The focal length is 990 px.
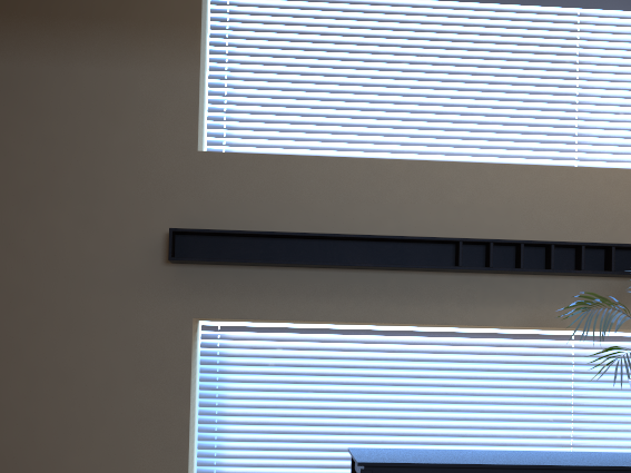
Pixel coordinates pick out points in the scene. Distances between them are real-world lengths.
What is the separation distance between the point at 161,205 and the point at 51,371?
1334 mm

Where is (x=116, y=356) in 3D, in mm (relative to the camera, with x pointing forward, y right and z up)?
(6678, -1337, -811)

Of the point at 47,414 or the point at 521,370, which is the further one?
the point at 521,370

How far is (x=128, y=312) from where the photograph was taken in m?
6.72

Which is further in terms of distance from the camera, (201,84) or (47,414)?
(201,84)

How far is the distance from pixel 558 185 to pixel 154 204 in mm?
2796

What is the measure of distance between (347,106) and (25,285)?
2590mm

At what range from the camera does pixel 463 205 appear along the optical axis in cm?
687

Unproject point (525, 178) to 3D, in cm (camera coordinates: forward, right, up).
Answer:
(690, 147, 40)

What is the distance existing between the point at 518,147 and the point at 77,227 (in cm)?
319

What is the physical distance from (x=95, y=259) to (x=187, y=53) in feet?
5.05

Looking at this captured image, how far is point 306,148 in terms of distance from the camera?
285 inches

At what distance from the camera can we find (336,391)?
7.02 m

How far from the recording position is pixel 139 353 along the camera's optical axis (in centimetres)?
669

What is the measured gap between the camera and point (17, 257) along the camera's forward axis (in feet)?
22.1

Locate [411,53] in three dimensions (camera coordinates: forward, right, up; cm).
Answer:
(736, 71, 133)

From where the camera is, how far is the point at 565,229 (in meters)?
6.87

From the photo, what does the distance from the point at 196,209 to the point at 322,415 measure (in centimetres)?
170

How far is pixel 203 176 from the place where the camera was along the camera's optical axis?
22.5 ft

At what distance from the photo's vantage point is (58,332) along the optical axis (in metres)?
6.69
